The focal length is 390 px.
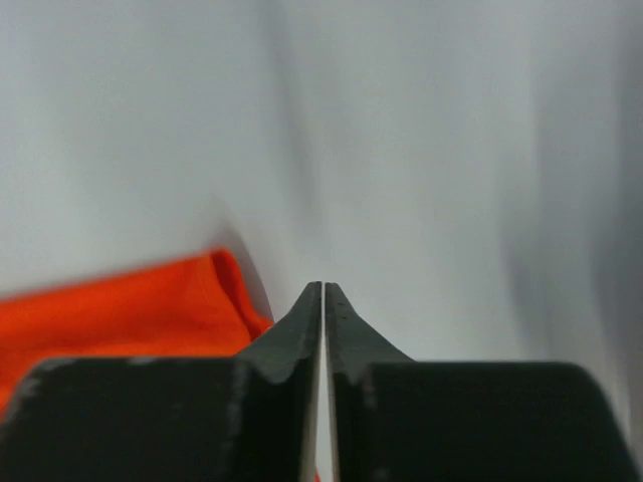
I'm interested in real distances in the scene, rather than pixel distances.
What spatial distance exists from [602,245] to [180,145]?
0.238 metres

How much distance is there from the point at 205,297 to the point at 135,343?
0.057 metres

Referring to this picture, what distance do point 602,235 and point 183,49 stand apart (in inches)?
9.62

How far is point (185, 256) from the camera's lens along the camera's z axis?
0.747 ft

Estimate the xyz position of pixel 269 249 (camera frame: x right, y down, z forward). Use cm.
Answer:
(-3.2, 0.3, 22.4)

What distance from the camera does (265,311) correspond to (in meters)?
0.234

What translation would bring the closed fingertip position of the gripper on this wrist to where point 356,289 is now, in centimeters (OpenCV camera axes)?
(1.9, 1.0, 7.8)

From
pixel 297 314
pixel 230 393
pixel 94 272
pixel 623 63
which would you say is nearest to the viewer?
pixel 230 393

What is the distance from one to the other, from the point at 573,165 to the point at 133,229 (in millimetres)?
244

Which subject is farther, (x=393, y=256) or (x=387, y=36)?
(x=393, y=256)

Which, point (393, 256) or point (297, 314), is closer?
point (297, 314)

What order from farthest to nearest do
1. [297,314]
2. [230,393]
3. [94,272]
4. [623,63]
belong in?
[94,272]
[623,63]
[297,314]
[230,393]

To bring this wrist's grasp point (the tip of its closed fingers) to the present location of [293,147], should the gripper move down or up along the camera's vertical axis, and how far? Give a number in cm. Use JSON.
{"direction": "up", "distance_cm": 6.8}

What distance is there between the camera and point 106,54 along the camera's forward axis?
0.203m

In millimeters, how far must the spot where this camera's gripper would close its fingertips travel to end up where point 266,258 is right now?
83

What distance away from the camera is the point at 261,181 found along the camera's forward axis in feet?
0.705

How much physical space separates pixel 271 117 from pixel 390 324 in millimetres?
135

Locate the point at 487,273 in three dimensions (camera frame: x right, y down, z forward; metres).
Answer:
(0.091, 0.017, 0.222)

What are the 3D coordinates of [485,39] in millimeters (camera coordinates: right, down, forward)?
(79, -101, 192)

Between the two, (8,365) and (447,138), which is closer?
(447,138)

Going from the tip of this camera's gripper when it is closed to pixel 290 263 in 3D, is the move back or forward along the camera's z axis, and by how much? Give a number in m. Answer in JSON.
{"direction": "forward", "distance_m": 0.076}

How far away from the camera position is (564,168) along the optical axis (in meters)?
0.205

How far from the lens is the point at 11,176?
0.222m

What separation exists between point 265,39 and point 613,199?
0.201 meters

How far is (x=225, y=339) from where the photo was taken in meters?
0.233

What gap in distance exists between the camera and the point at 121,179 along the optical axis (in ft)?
0.717

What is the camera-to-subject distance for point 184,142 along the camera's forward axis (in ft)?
0.695
